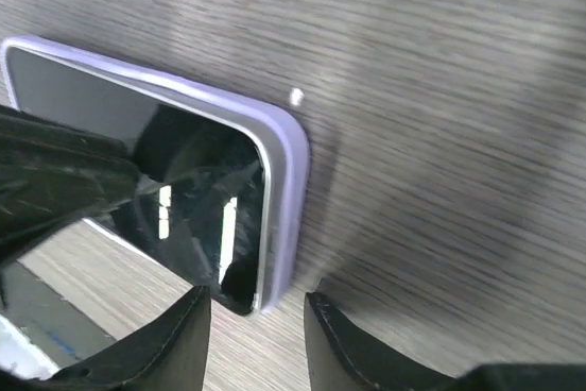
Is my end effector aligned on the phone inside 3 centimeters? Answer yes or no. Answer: no
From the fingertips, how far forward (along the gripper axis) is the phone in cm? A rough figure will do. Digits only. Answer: 2
